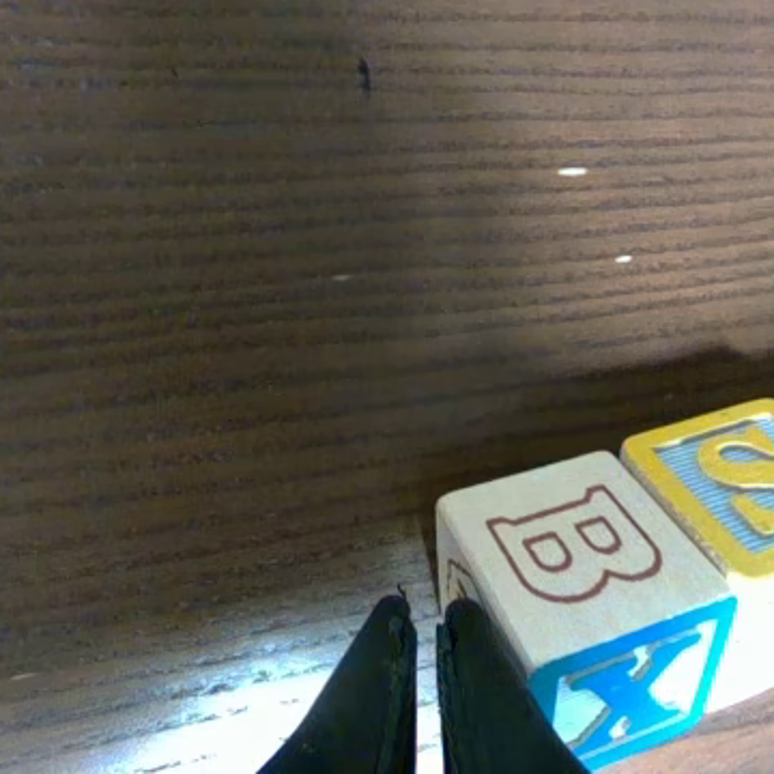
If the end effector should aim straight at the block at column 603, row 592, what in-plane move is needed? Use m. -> 0.023 to the right / 0.011 up
